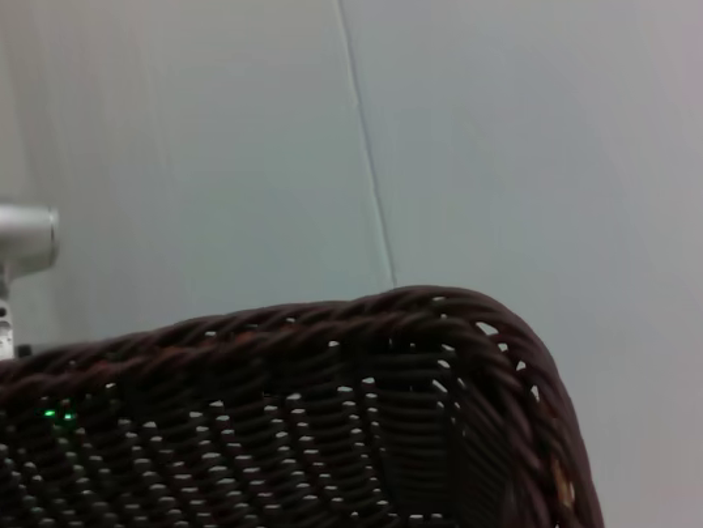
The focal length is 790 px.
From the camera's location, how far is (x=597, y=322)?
1.537ft

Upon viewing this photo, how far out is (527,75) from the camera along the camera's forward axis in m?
0.491

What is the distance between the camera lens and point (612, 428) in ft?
1.525

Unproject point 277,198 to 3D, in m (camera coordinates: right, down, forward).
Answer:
(-0.066, -0.059, 0.707)

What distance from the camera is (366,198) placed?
61.8cm

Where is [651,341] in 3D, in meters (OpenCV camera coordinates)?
(0.167, 0.043, 0.443)

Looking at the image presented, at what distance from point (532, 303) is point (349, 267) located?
0.181 metres

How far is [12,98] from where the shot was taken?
1.240 meters

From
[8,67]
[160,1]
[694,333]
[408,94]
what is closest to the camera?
[694,333]

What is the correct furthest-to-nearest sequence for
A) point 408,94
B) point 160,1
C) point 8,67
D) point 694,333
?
point 8,67 → point 160,1 → point 408,94 → point 694,333

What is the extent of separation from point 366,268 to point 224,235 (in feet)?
0.688

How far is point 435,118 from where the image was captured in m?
0.554

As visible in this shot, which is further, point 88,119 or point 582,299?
point 88,119

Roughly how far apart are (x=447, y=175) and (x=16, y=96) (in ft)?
2.976

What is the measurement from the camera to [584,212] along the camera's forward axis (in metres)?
0.471

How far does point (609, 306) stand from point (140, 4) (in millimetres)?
638

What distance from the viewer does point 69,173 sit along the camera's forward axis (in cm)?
107.5

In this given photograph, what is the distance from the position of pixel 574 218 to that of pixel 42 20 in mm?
897

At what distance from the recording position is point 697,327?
1.388ft

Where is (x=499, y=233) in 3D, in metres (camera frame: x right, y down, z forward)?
(0.098, -0.020, 0.522)

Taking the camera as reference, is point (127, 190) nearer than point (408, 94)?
No

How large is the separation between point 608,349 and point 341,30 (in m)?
0.320

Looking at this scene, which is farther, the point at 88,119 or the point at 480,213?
the point at 88,119
